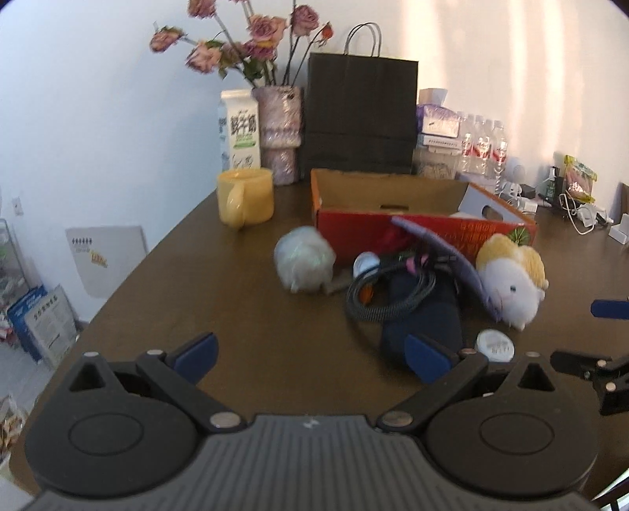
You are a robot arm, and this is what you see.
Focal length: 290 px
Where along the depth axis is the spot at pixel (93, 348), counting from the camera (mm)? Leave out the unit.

221

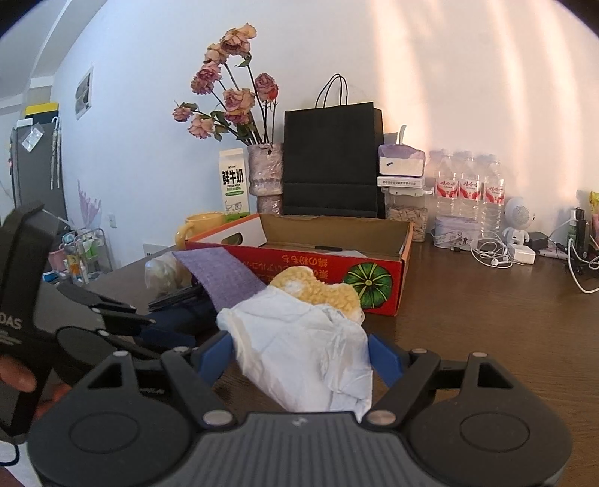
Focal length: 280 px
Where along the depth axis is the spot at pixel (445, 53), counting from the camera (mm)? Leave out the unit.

492

